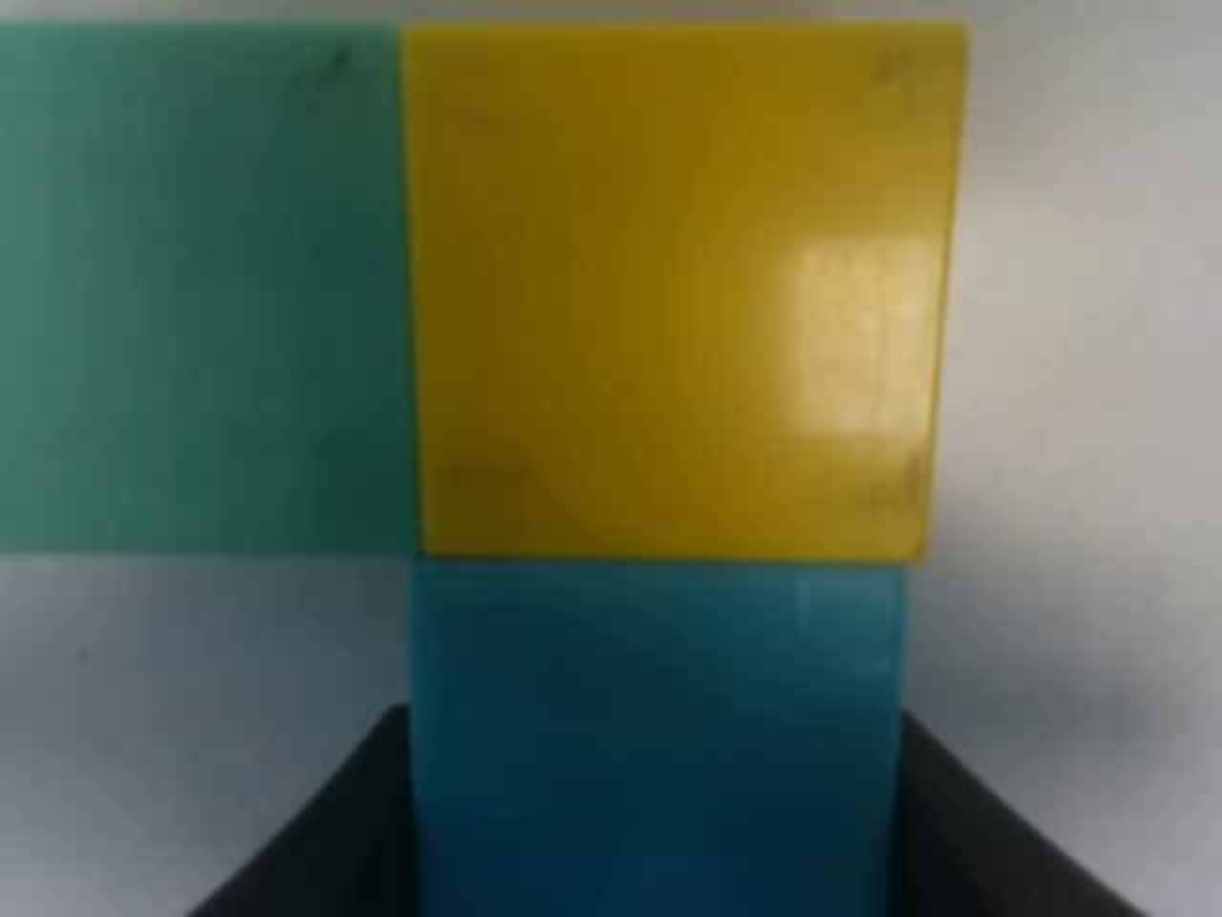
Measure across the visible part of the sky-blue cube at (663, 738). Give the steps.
Physical span ≈ 3.9 cm
Opposite edges: (411, 738), (898, 738)
Span in pixels = 898 - 411 = 487 px
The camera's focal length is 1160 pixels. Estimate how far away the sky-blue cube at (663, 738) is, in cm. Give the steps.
Distance from the camera = focal length × physical span / span in pixels = 1160 × 3.9 / 487 = 9.3 cm
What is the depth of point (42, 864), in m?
0.15
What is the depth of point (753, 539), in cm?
8.8
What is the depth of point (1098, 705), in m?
0.14
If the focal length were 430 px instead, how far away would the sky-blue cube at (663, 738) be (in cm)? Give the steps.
Distance from the camera = focal length × physical span / span in pixels = 430 × 3.9 / 487 = 3.4 cm
